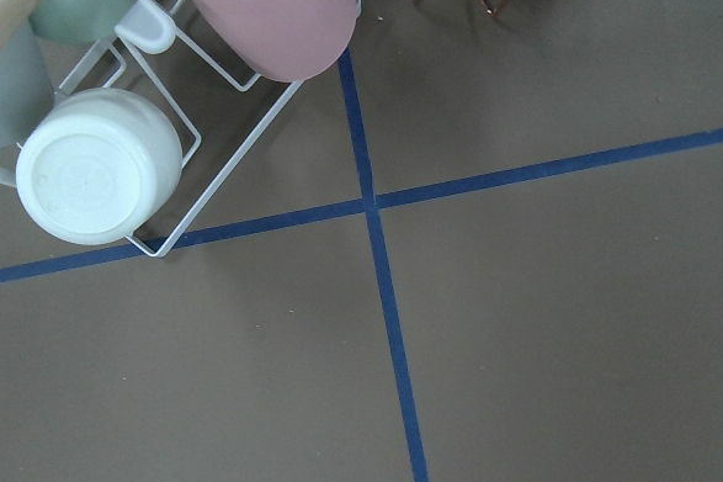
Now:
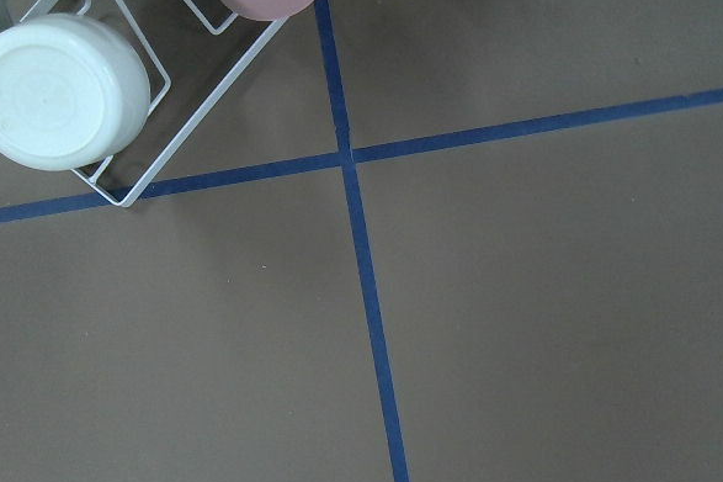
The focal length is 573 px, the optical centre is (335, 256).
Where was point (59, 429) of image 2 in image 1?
[102, 469]
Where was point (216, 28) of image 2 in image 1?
[242, 86]
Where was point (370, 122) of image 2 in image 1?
[392, 169]
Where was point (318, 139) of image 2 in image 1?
[342, 187]
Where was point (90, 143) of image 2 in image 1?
[127, 219]
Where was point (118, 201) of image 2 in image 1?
[154, 252]
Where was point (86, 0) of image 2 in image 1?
[120, 63]
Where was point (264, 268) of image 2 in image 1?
[292, 312]
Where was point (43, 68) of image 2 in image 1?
[84, 154]
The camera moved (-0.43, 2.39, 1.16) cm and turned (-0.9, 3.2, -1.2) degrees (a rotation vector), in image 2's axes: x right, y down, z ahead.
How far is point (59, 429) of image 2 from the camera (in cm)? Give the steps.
Match in image 1: (102, 469)
Lens distortion: small
Without the rotation = (102, 469) rotated by (0.9, -3.2, 1.2) degrees = (61, 459)
Parallax in y = 459 - 429 = 30 px
Pixels from centre = 459 - 256 = 203 px
Depth = (focal length * move down - pixels from centre * move ahead) / parallax = (573 * 2.39 - 203 * 1.16) / 30 = (1369.47 - 235.48) / 30 = 1133.99 / 30 = 37.8 cm
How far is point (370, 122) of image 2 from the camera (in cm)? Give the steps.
Match in image 1: (392, 169)
Lens distortion: small
Without the rotation = (392, 169) rotated by (0.9, -3.2, 1.2) degrees = (362, 161)
Parallax in y = 161 - 122 = 39 px
Pixels from centre = 161 - 256 = -95 px
Depth = (focal length * move down - pixels from centre * move ahead) / parallax = (573 * 2.39 - (-95) * 1.16) / 39 = (1369.47 - (-110.2)) / 39 = 1479.67 / 39 = 37.9 cm
